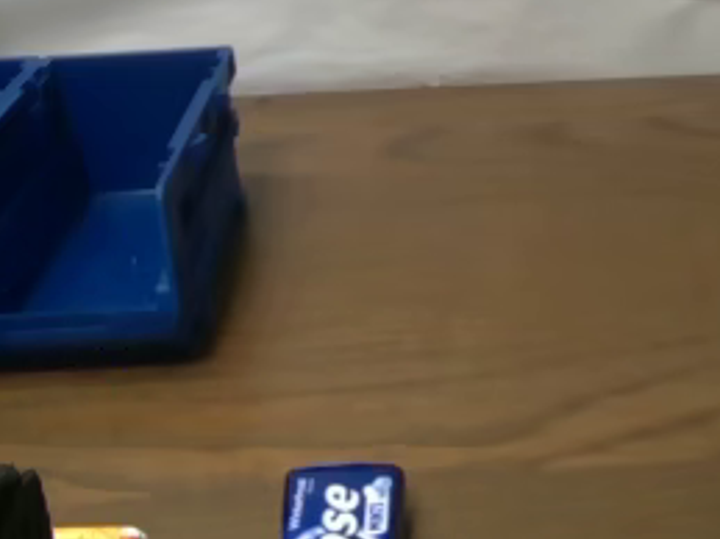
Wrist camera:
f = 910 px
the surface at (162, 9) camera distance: 59.4 centimeters
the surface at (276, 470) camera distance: 34.3 centimeters
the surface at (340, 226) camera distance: 48.2 centimeters
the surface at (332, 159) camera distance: 54.3 centimeters
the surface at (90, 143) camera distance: 50.4 centimeters
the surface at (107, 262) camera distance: 46.6 centimeters
